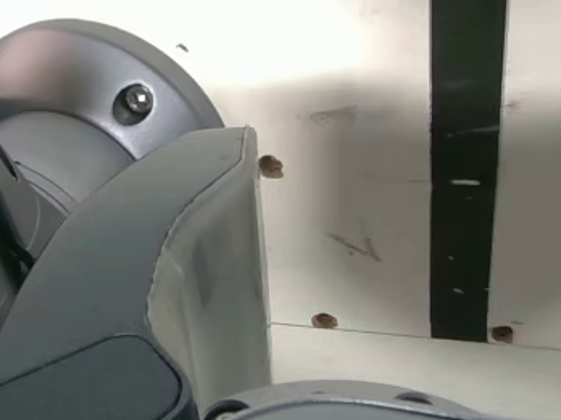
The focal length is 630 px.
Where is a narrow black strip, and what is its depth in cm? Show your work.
Pixel: (468, 113)
Edge pixels: (431, 118), (500, 121)
Size in pixels = √((500 − 431)² + (121 − 118)²) = 69 px
True size ≈ 2.0 cm
Depth = focal length × true size ÷ size in pixels = 630 × 2.0 ÷ 69 = 18.3 cm
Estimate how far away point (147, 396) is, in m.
0.067
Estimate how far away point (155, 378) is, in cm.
6.9
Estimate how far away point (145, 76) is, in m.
0.193
